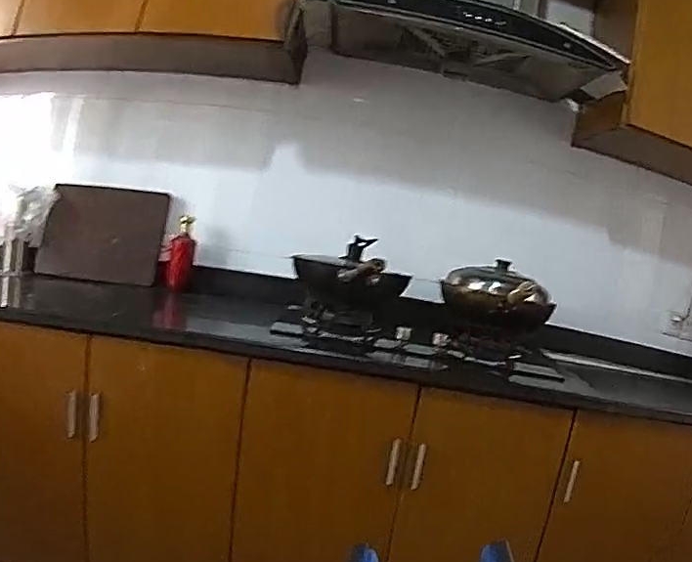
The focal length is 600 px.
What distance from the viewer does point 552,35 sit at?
1.389m

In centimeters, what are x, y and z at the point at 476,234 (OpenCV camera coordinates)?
(40.2, -15.3, 185.4)

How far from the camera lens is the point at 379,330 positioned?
1.513 m

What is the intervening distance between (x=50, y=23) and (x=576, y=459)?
1.825 metres

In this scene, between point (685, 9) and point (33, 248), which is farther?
point (33, 248)

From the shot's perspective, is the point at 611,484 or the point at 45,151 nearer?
the point at 611,484

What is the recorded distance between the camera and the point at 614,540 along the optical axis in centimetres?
132.1

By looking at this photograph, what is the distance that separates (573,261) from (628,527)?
0.881 meters

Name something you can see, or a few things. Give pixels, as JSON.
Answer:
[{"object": "kitchen counter", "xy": [236, 311]}]

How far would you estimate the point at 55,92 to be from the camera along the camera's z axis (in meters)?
1.827

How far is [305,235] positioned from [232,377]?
26.29 inches

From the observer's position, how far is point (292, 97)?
1.835 meters

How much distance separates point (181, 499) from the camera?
130.2 centimetres

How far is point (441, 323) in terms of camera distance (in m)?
1.624

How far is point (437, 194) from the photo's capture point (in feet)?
6.058

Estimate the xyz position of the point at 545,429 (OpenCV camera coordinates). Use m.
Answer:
(0.462, 0.336, 1.303)

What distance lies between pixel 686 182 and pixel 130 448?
190.6cm

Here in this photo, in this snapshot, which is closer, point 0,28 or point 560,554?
point 560,554
